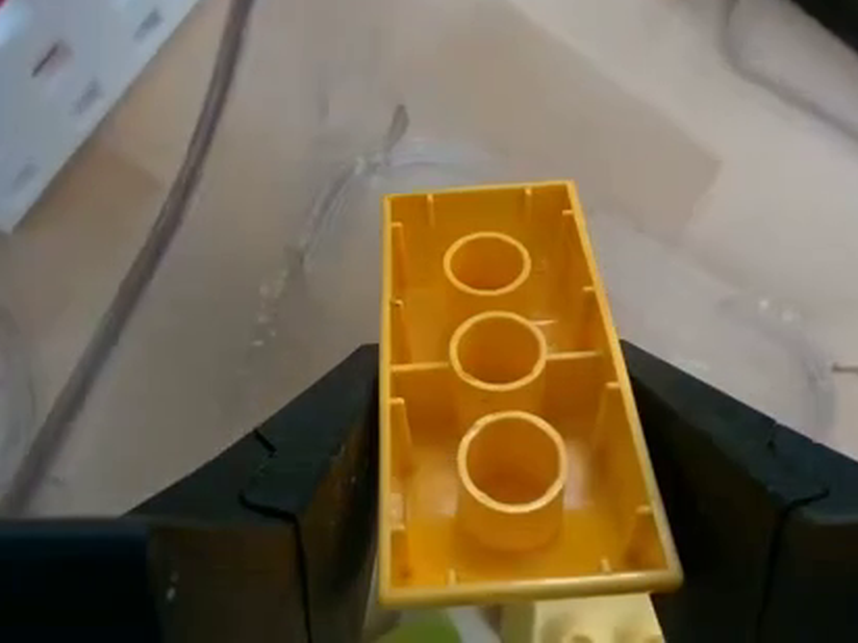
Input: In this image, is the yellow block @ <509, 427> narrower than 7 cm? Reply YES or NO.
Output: YES
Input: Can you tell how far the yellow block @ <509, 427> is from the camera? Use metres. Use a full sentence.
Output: Measured from the camera, the yellow block @ <509, 427> is 0.087 m away.
